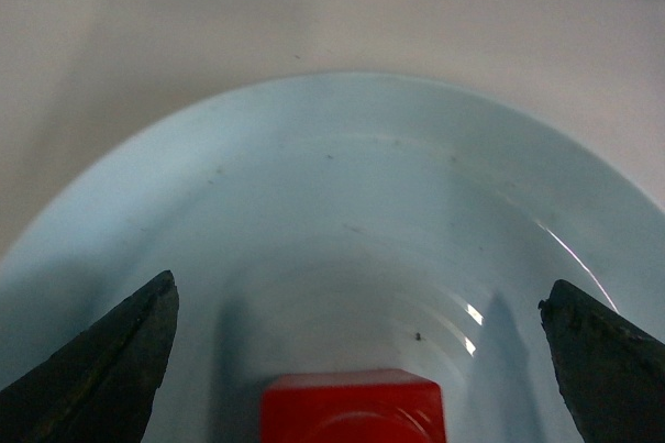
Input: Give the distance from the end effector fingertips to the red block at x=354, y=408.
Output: It's 0.026 metres.
